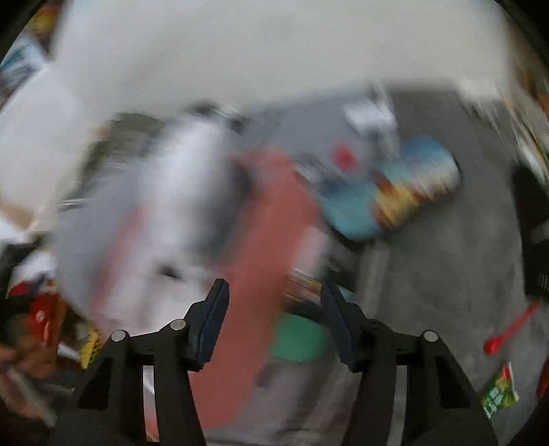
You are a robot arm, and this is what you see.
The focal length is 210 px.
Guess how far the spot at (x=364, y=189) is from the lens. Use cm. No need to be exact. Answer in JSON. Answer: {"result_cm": 25}
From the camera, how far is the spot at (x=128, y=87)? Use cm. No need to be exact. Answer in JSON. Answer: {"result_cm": 65}
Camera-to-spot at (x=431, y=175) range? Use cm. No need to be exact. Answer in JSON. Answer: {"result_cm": 22}
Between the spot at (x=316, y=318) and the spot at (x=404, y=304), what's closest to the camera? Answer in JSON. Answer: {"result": "spot at (x=404, y=304)"}
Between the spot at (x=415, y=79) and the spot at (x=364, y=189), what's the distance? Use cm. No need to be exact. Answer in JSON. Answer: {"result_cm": 47}
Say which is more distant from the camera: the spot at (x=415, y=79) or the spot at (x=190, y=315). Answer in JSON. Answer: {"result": "spot at (x=415, y=79)"}
